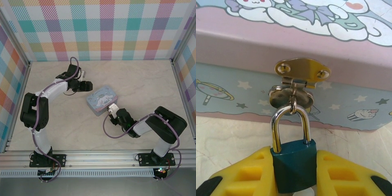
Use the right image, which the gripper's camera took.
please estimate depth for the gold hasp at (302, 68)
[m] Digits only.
0.063
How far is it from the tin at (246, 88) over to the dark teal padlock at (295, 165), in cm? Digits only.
4.4
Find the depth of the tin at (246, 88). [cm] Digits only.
8.0
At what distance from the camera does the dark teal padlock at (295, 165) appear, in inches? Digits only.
2.9
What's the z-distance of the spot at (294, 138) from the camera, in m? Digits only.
0.116
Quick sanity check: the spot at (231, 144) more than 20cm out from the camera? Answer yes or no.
no
